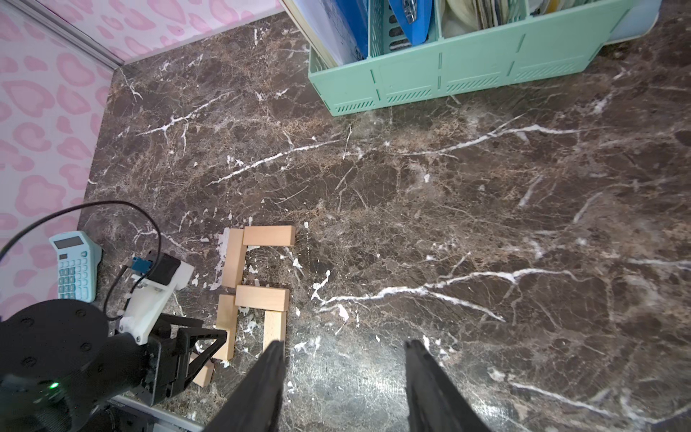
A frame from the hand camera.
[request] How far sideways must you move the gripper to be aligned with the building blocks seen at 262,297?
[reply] 12.5 cm to the left
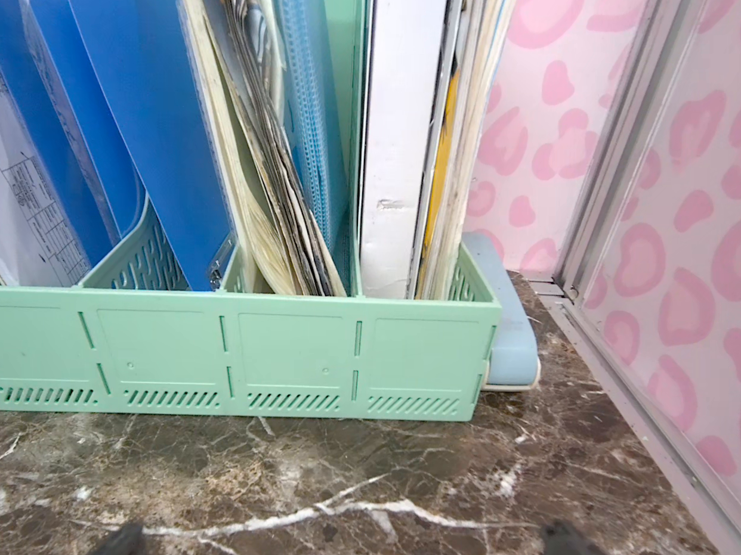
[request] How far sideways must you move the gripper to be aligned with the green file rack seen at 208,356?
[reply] 8.5 cm to the left
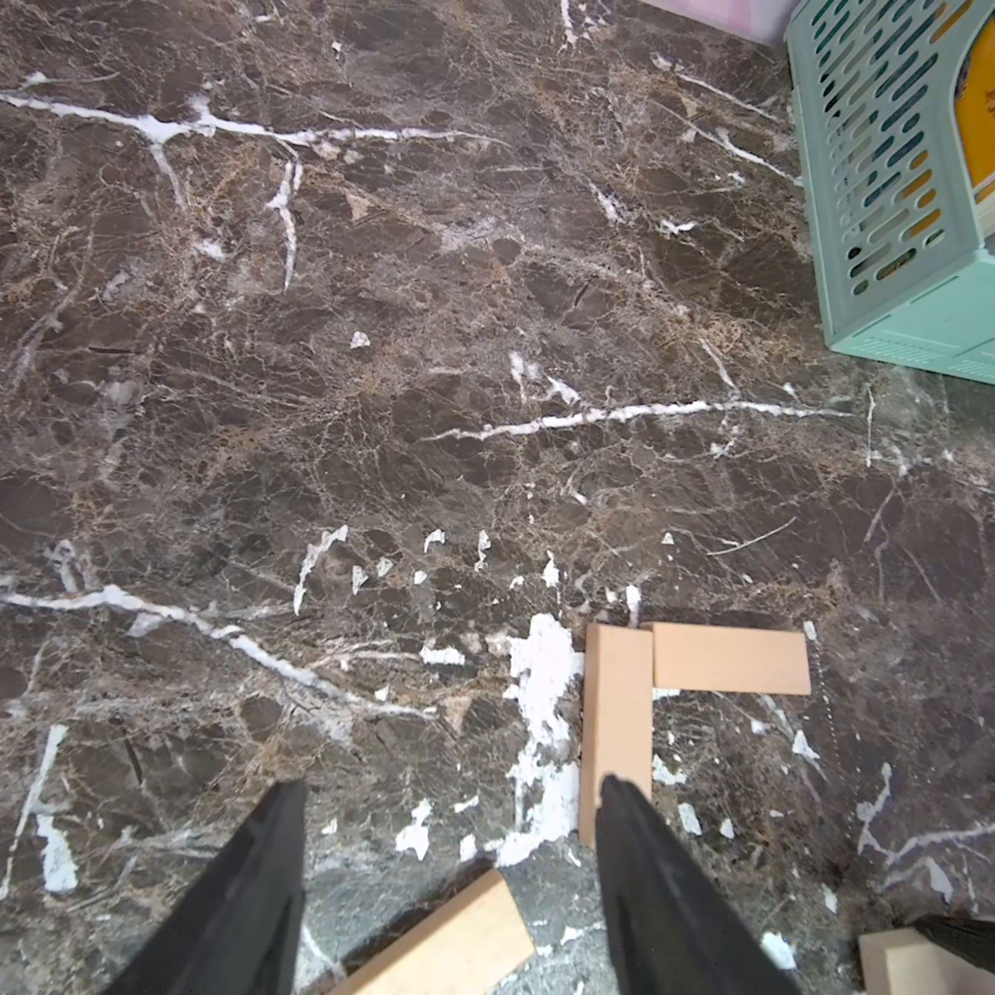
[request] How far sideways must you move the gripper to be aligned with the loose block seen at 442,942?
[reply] 0.4 cm to the left
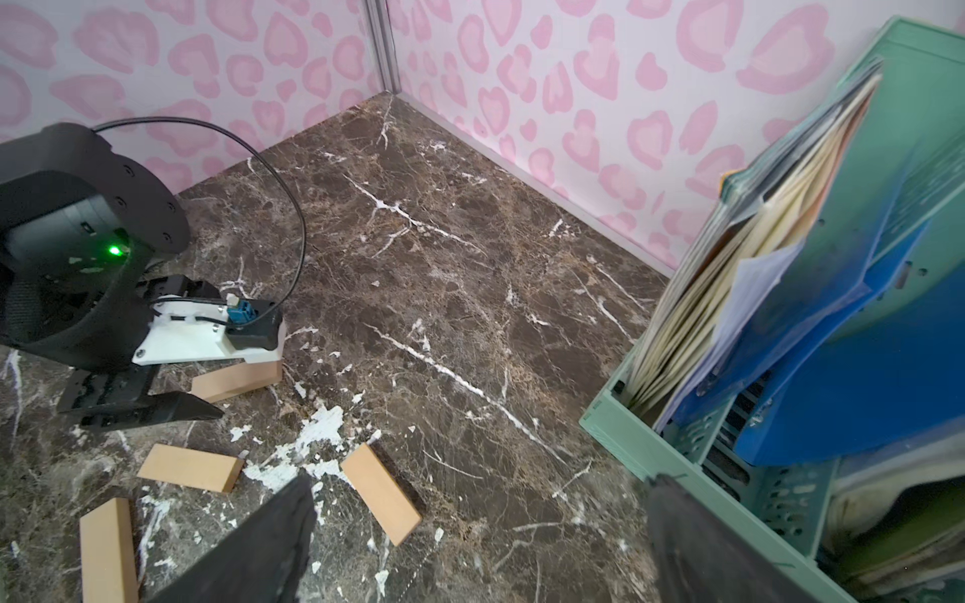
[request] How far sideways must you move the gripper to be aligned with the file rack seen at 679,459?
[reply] 15.4 cm to the right
